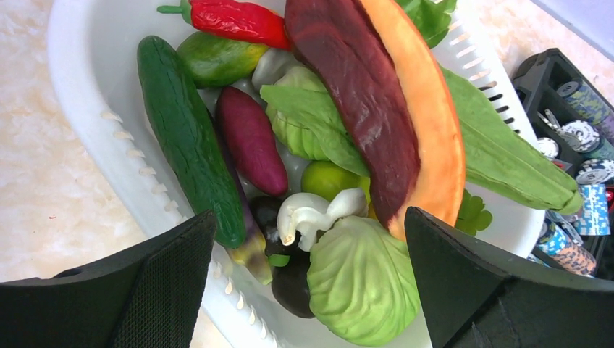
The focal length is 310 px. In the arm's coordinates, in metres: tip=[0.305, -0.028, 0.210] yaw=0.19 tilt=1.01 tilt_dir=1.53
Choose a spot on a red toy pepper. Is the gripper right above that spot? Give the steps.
Red toy pepper: at (237, 21)
Going straight down, the gripper lands at: (257, 210)
Gap right in the image ≈ -0.027 m
Gap up in the image ≈ 0.147 m
Image right, in the arm's axes = (cos(yaw), sin(yaw)) = (cos(0.19), sin(0.19)) = (0.982, 0.189)
Image up, in the arm's axes = (-sin(yaw), cos(yaw)) = (-0.189, 0.982)
Move = gap right * image right + gap up * image up = -0.027 * (0.982, 0.189) + 0.147 * (-0.189, 0.982) = (-0.054, 0.139) m
Goal = tip + move = (0.305, -0.028) + (-0.054, 0.139) = (0.251, 0.111) m
Length of the move = sqrt((-0.054)^2 + 0.139^2) = 0.149 m
Lined up (within 0.02 m)? 0.149 >= 0.02, so no
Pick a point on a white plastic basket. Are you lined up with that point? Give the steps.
White plastic basket: at (98, 28)
Going straight down, the gripper lands at: (257, 210)
Gap right in the image ≈ -0.109 m
Gap up in the image ≈ 0.105 m
Image right, in the arm's axes = (cos(yaw), sin(yaw)) = (cos(0.19), sin(0.19)) = (0.982, 0.189)
Image up, in the arm's axes = (-sin(yaw), cos(yaw)) = (-0.189, 0.982)
Move = gap right * image right + gap up * image up = -0.109 * (0.982, 0.189) + 0.105 * (-0.189, 0.982) = (-0.127, 0.083) m
Goal = tip + move = (0.305, -0.028) + (-0.127, 0.083) = (0.178, 0.055) m
Length of the move = sqrt((-0.127)^2 + 0.083^2) = 0.152 m
Lined up (within 0.02 m)? 0.152 >= 0.02, so no
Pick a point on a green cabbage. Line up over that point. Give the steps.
Green cabbage: at (363, 290)
Going straight down, the gripper lands at: (257, 210)
Gap right in the image ≈ 0.058 m
Gap up in the image ≈ -0.054 m
Image right, in the arm's axes = (cos(yaw), sin(yaw)) = (cos(0.19), sin(0.19)) = (0.982, 0.189)
Image up, in the arm's axes = (-sin(yaw), cos(yaw)) = (-0.189, 0.982)
Move = gap right * image right + gap up * image up = 0.058 * (0.982, 0.189) + (-0.054) * (-0.189, 0.982) = (0.067, -0.042) m
Goal = tip + move = (0.305, -0.028) + (0.067, -0.042) = (0.372, -0.070) m
Length of the move = sqrt(0.067^2 + (-0.042)^2) = 0.079 m
Lined up to begin with (within 0.02 m)? 0.079 >= 0.02, so no
